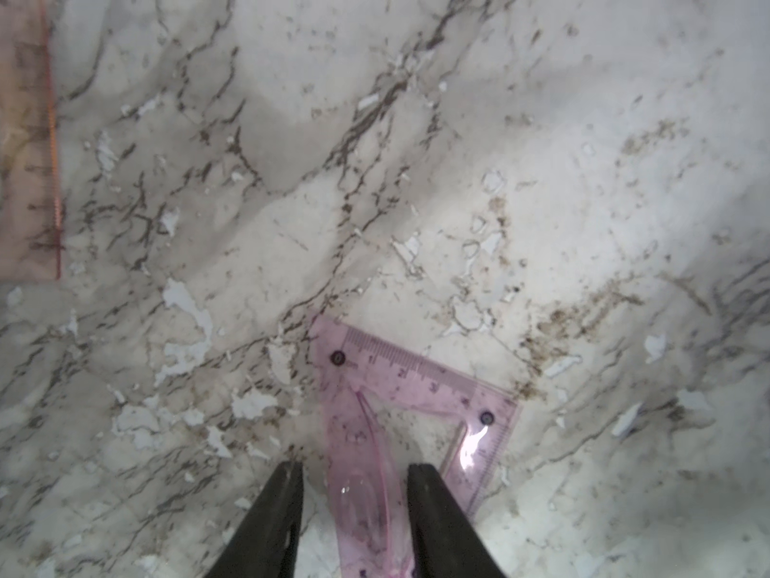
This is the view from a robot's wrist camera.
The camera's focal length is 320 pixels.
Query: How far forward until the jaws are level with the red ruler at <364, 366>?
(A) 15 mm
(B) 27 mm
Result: A
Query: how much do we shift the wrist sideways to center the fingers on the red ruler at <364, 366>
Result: right: 3 mm
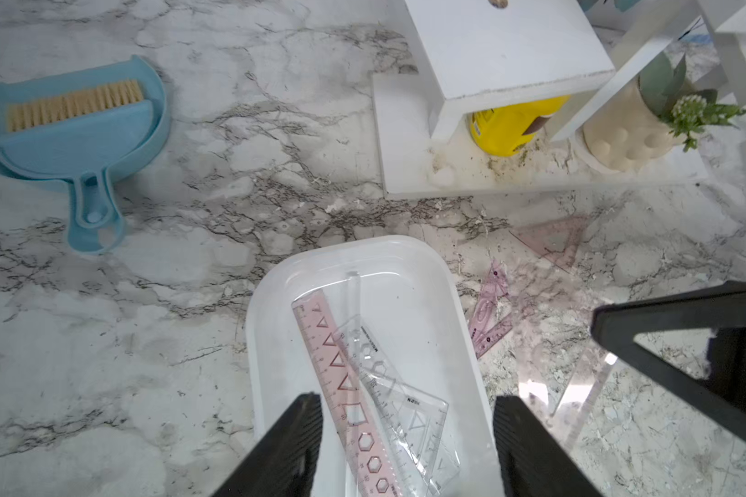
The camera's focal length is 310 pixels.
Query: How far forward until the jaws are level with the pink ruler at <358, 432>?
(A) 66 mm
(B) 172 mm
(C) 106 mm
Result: C
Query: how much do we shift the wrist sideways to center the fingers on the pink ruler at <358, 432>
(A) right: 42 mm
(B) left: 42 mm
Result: B
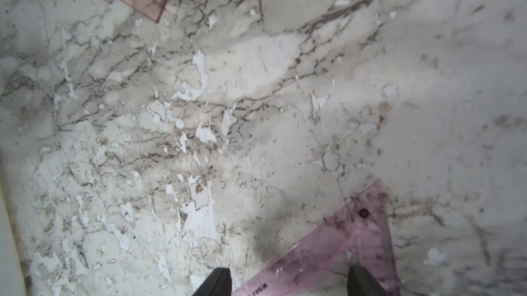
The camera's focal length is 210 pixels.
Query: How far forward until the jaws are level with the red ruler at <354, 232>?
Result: 11 mm
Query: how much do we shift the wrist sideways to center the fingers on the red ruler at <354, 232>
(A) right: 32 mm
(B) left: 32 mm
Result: A
